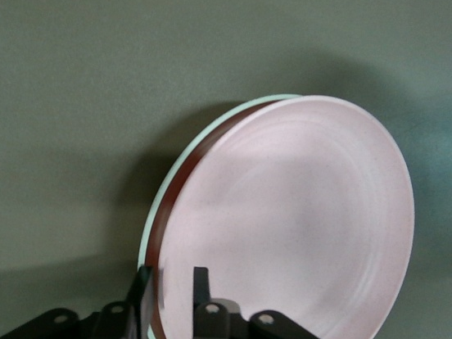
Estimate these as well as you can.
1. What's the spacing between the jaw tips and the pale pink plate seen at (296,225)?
Distance is 10.1cm.
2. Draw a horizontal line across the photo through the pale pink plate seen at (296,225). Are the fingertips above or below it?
The fingertips appear below the pale pink plate seen at (296,225) in the photo.
